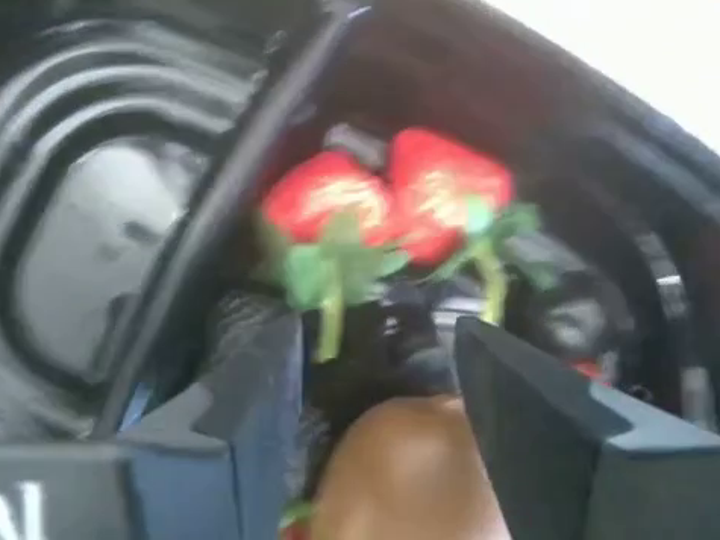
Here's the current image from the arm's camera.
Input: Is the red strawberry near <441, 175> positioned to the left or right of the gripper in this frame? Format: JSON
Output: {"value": "right"}
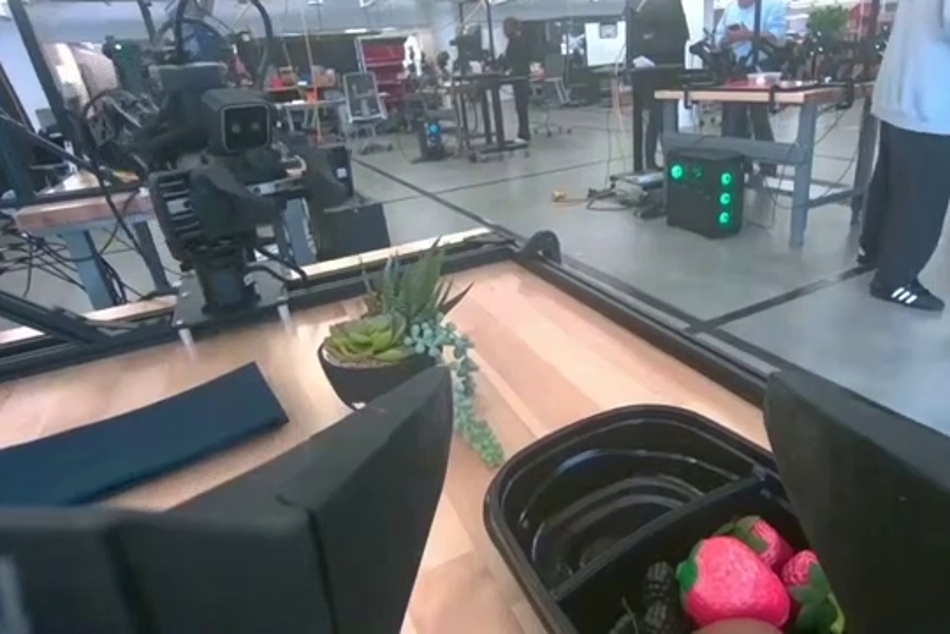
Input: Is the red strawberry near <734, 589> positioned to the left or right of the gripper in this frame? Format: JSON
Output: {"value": "right"}
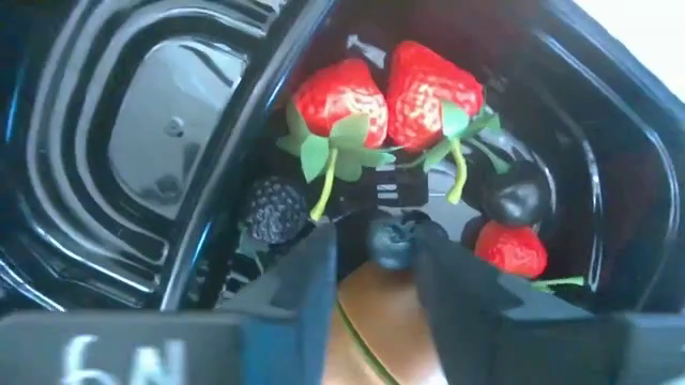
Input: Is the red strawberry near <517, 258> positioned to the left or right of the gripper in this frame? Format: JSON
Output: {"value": "right"}
